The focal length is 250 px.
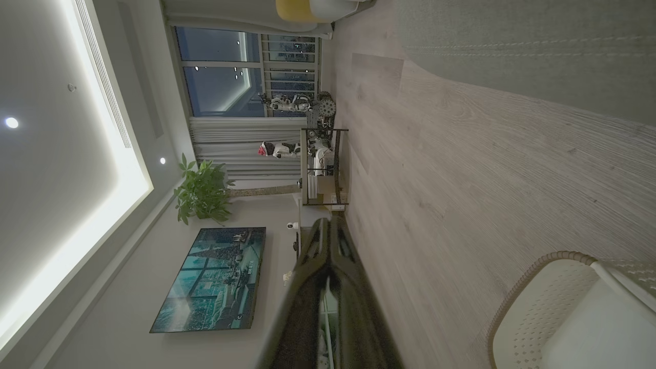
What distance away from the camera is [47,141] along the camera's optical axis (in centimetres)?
219.7

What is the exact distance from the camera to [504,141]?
59.1 centimetres

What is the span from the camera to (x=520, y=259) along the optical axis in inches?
21.96

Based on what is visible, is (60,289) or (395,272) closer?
(395,272)

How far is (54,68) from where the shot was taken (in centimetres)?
221.5

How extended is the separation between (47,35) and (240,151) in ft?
7.715

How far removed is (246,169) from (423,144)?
3.603 m

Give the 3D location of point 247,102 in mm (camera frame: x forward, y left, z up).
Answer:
(3922, 1219, 1276)

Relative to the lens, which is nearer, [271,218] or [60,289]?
[60,289]

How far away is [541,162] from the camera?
500mm

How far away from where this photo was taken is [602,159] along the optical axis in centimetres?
39.0

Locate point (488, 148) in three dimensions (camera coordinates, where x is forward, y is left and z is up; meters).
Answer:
(0.642, -0.414, 0.093)

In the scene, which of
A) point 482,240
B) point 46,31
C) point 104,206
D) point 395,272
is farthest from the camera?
point 104,206

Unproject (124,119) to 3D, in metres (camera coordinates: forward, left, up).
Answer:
(2.992, 2.403, 0.786)

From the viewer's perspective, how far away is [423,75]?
962 mm

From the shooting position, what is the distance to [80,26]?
2398mm

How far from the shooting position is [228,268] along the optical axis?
2.607 meters

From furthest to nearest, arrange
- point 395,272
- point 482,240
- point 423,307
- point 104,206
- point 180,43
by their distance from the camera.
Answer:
point 180,43, point 104,206, point 395,272, point 423,307, point 482,240

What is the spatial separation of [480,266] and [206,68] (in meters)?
4.137

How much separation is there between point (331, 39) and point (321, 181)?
193.2cm

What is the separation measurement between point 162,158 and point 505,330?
451.5cm

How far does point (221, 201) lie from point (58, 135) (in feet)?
5.758

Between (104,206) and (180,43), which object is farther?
(180,43)
